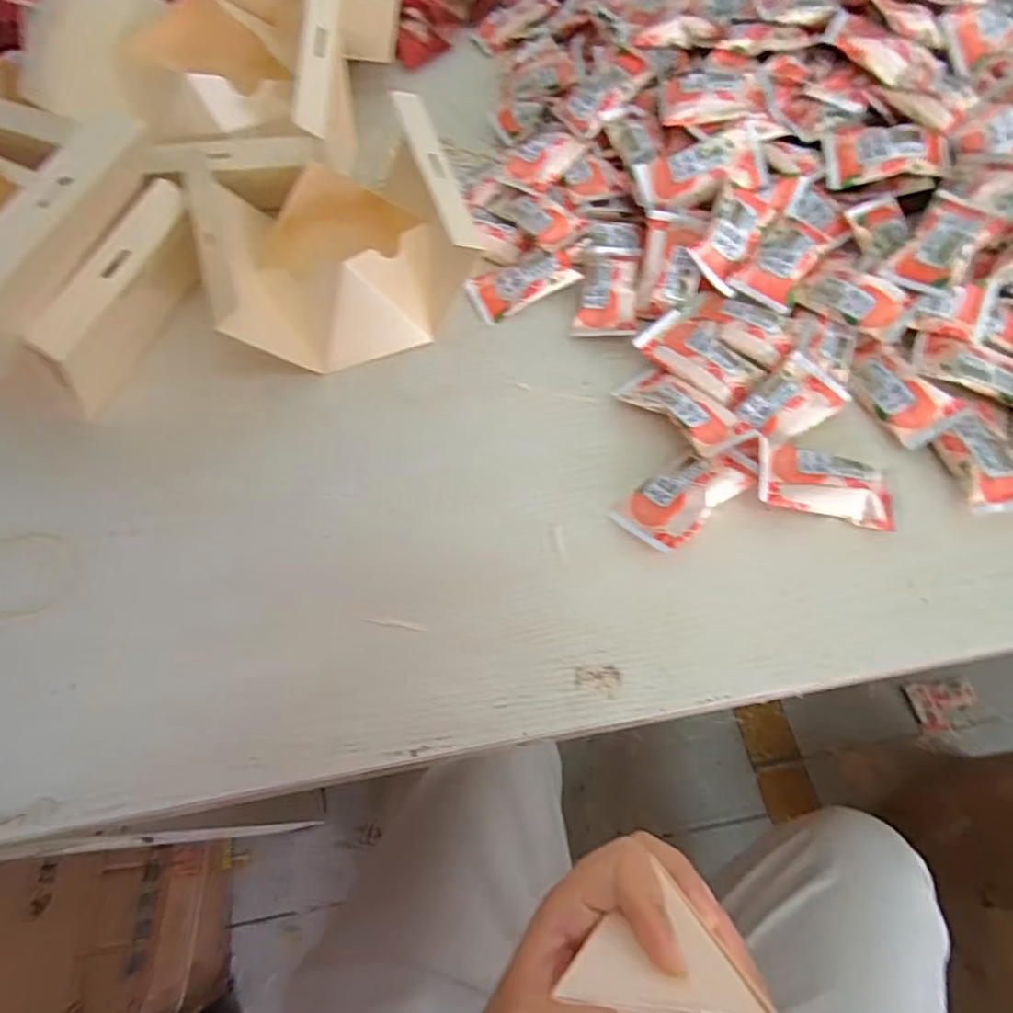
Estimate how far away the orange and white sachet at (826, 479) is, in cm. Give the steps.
Opposite edges: (758, 469), (891, 500)
Actual size ≈ 7.0 cm
Size in the image = √((891 - 758)² + (500 - 469)²) = 137 px
Focal length ≈ 610 px
Depth = focal length × actual size / size in the image = 610 × 7.0 / 137 = 31.2 cm
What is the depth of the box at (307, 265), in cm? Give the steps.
Opposite edges: (204, 286), (464, 201)
Actual size ≈ 16.6 cm
Size in the image = √((464 - 204)² + (286 - 201)²) = 274 px
Depth = focal length × actual size / size in the image = 610 × 16.6 / 274 = 37.0 cm
